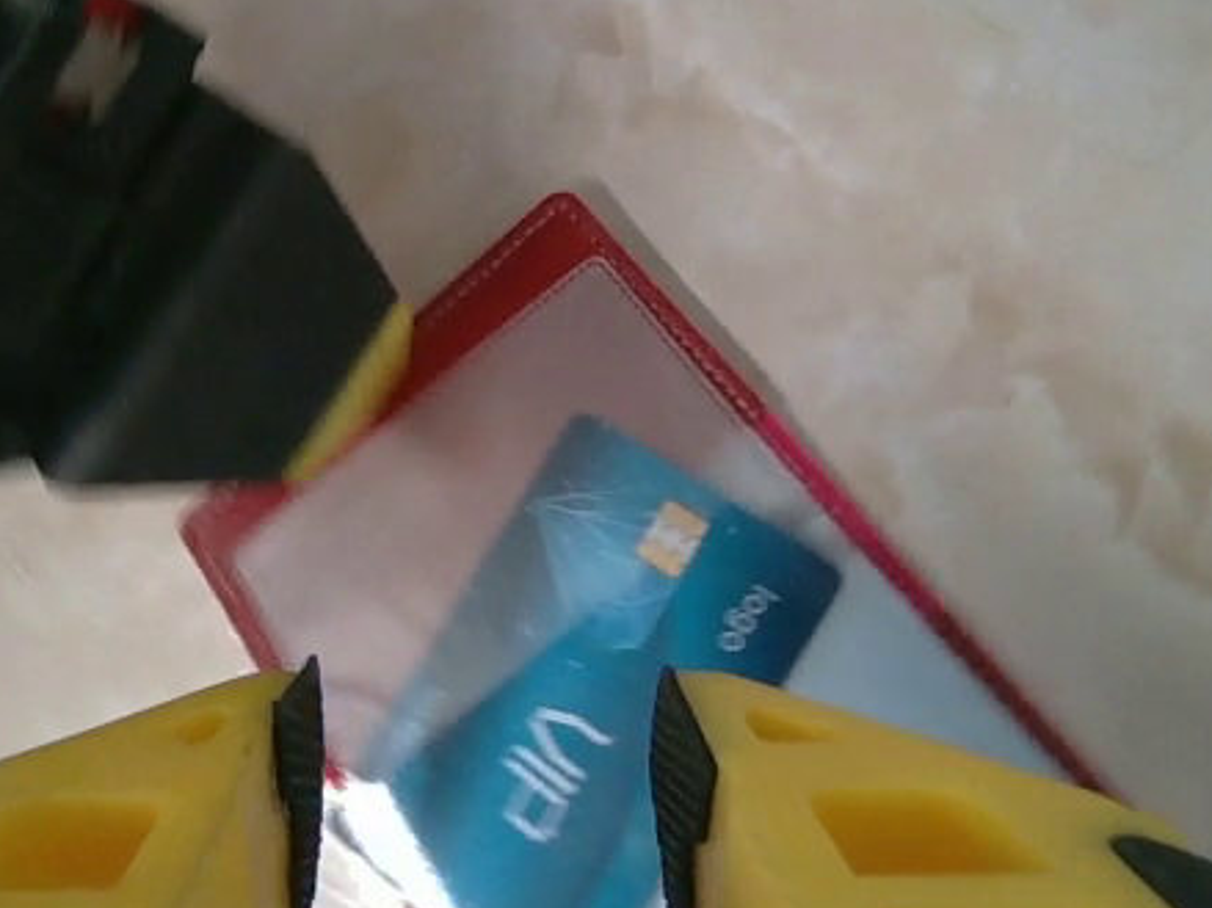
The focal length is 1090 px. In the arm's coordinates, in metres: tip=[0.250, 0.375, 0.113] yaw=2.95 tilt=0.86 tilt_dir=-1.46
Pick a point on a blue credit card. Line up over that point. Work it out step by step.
Blue credit card: pixel (619, 663)
Spot straight below the gripper: (683, 724)
Offset right in the picture ≈ -0.008 m
Offset up in the picture ≈ 0.011 m
Picture right, in the arm's axes = (cos(yaw), sin(yaw)) = (cos(2.95), sin(2.95)) = (-0.982, 0.190)
Picture up, in the arm's axes = (-sin(yaw), cos(yaw)) = (-0.190, -0.982)
Move = offset right × picture right + offset up × picture up = -0.008 × (-0.982, 0.190) + 0.011 × (-0.190, -0.982) = (0.006, -0.012) m
Goal = tip + move = (0.250, 0.375) + (0.006, -0.012) = (0.256, 0.363) m
Distance to move = √(0.006² + (-0.012)²) = 0.013 m
Lined up already (within 0.02 m)? 0.013 < 0.02, so yes
